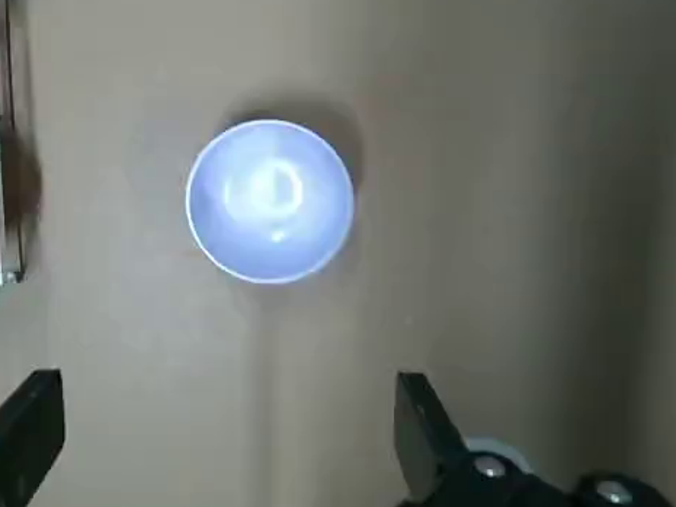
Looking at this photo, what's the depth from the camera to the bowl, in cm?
51.0
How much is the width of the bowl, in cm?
14.2
